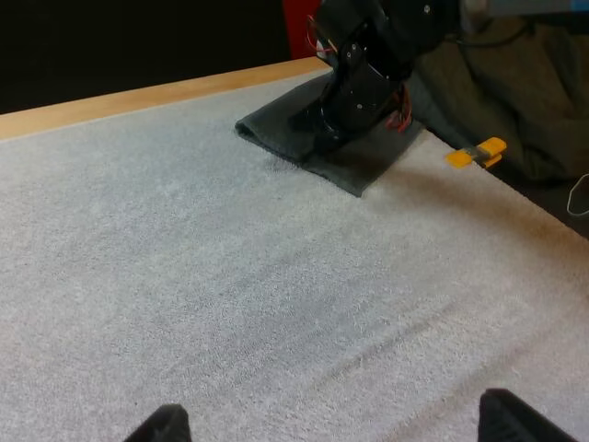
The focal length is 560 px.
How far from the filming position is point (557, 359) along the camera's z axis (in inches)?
19.55

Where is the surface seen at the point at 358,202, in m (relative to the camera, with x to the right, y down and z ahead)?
(0.057, -0.030, 0.600)

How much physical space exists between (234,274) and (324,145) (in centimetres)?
19.3

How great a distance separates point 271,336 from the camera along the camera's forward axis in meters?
0.46

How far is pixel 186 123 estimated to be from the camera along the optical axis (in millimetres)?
643

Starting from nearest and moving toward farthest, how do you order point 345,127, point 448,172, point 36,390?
point 36,390 → point 345,127 → point 448,172

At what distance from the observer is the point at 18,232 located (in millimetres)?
489

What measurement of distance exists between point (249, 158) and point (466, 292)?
0.881 ft

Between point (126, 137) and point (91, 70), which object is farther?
point (91, 70)

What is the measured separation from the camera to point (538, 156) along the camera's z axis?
3.073 ft

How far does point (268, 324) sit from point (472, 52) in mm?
655

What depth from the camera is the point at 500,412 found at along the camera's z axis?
3.64 inches

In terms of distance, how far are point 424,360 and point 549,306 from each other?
15.6cm

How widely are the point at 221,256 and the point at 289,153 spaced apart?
167 millimetres

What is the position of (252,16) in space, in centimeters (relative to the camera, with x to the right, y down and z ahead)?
(-9.0, -36.6, 96.4)

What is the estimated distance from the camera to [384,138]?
0.69m

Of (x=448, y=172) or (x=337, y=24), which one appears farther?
(x=448, y=172)

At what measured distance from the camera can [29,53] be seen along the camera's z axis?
770mm

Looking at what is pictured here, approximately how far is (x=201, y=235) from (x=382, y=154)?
25.1 centimetres

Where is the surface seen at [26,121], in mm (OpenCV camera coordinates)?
(-295, -115, 596)

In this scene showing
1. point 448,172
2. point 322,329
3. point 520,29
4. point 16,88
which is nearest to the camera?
point 322,329

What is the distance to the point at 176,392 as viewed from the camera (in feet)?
1.35

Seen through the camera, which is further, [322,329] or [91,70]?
[91,70]
